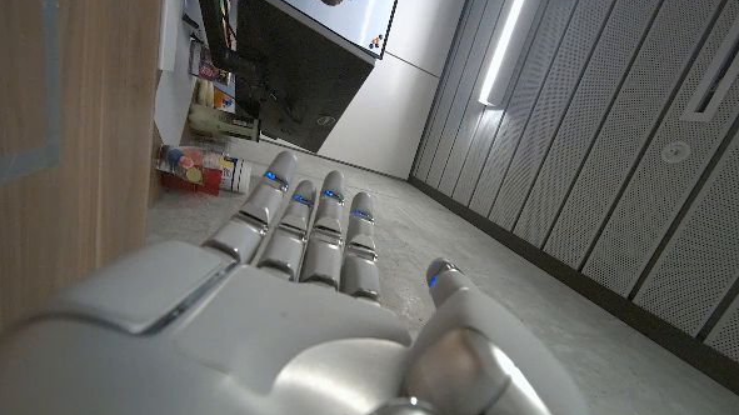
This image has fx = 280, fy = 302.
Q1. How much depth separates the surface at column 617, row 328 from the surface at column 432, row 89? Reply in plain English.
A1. It's 1.482 m farther away.

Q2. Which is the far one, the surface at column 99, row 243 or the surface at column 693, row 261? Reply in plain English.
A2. I'd go with the surface at column 693, row 261.

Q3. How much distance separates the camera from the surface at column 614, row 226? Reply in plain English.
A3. Its depth is about 1.123 m.

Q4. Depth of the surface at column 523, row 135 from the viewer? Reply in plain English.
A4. The surface at column 523, row 135 sits about 1.590 m away.

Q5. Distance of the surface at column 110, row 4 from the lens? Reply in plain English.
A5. Looks like 0.310 m.

